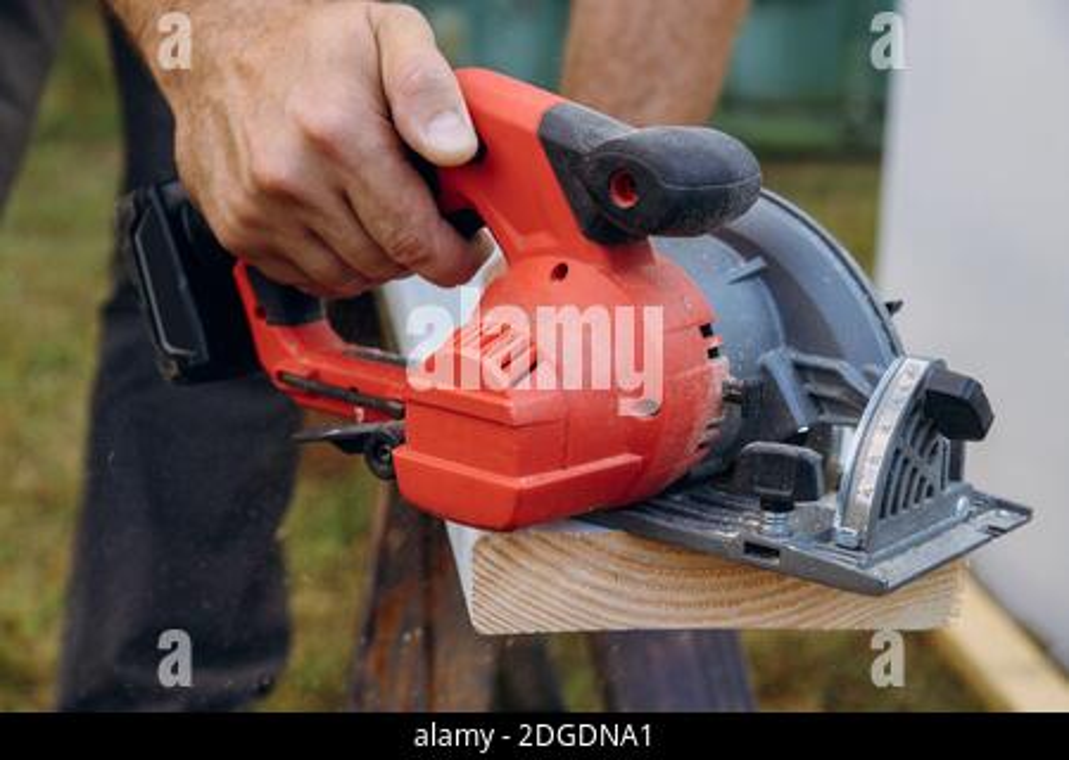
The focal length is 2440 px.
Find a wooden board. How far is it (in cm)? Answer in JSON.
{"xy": [663, 590], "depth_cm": 82.5}
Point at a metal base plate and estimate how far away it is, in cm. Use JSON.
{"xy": [813, 537], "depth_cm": 77.9}
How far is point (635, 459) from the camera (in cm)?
78.8
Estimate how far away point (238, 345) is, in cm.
97.7
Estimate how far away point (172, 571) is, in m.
1.185
